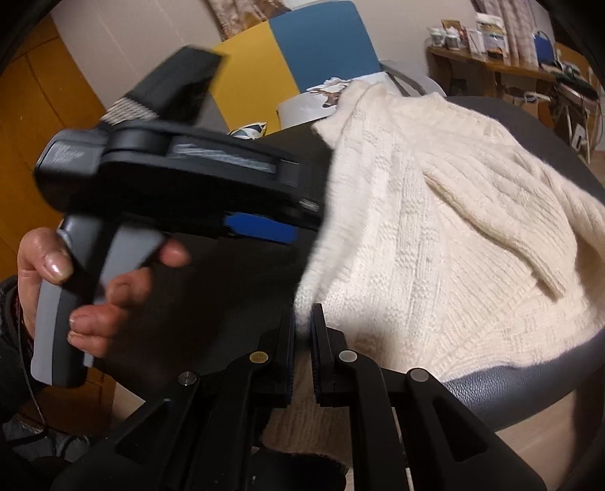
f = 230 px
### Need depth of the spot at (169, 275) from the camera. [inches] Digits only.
12.3

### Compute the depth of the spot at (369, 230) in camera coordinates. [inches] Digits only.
5.4

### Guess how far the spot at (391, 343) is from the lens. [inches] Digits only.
4.4

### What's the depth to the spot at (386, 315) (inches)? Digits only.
4.5

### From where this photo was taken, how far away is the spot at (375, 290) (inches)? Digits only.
4.8

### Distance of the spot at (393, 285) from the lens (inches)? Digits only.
4.8

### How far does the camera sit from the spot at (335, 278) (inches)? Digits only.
4.9

